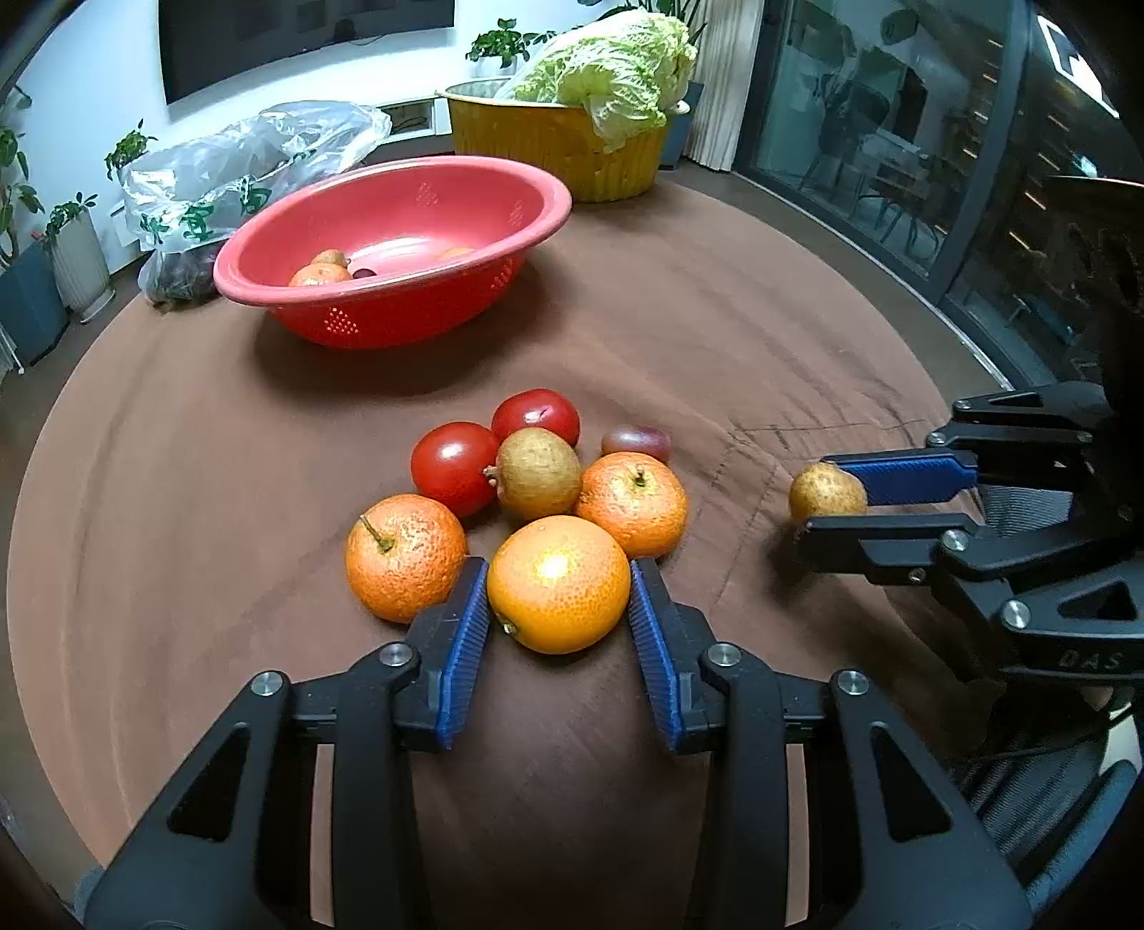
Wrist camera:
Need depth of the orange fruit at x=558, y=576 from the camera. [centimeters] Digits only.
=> 11
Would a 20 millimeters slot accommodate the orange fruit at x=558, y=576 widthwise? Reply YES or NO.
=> NO
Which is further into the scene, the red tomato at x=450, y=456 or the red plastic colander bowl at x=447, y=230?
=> red plastic colander bowl
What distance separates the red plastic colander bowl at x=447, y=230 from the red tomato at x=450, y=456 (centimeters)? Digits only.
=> 21
